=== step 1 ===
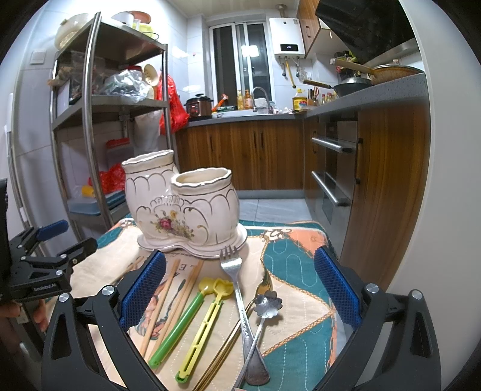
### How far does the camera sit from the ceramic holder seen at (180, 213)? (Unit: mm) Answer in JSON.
{"estimate_mm": 221}

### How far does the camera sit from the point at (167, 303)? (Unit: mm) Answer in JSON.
{"estimate_mm": 180}

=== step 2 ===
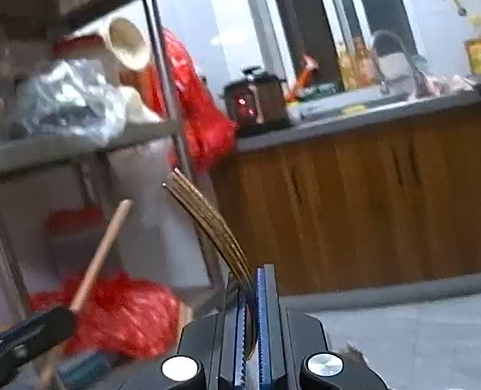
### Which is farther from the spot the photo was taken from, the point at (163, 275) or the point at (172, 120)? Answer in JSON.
{"estimate": "point at (163, 275)"}

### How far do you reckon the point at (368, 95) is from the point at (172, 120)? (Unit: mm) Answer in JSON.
{"estimate_mm": 1293}

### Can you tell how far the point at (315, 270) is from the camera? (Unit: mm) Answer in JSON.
{"estimate_mm": 1731}

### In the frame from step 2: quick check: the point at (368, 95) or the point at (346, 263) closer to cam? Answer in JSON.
{"estimate": "point at (346, 263)"}

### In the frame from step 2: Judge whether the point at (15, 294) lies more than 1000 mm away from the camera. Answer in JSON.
{"estimate": false}

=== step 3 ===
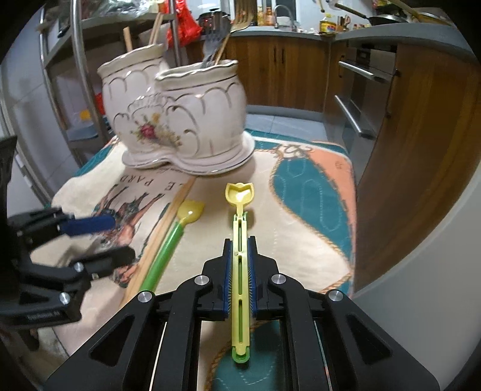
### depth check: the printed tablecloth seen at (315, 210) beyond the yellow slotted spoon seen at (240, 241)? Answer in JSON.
{"estimate": true}

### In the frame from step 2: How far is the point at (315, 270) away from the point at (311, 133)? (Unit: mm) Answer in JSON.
{"estimate_mm": 562}

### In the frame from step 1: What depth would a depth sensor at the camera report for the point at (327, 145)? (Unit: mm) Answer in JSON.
{"estimate_mm": 708}

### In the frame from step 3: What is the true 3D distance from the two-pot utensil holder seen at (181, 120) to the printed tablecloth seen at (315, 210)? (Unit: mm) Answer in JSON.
{"estimate_mm": 145}

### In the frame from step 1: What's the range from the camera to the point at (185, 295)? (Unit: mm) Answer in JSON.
{"estimate_mm": 193}

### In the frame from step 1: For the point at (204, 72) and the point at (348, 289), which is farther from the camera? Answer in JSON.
{"estimate": "point at (204, 72)"}

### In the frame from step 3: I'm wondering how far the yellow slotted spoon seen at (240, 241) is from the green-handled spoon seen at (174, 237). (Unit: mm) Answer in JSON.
{"estimate_mm": 64}

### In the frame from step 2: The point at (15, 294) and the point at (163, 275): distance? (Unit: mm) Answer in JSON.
{"estimate_mm": 888}

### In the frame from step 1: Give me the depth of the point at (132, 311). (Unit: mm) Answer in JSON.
{"estimate_mm": 62}

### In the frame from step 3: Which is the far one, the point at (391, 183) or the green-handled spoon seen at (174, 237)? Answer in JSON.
{"estimate": "point at (391, 183)"}

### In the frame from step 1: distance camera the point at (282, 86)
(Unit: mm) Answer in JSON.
{"estimate_mm": 1800}

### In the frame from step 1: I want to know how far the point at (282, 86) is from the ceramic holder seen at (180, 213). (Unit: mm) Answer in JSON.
{"estimate_mm": 2121}

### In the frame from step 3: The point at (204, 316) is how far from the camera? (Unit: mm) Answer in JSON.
{"estimate_mm": 65}

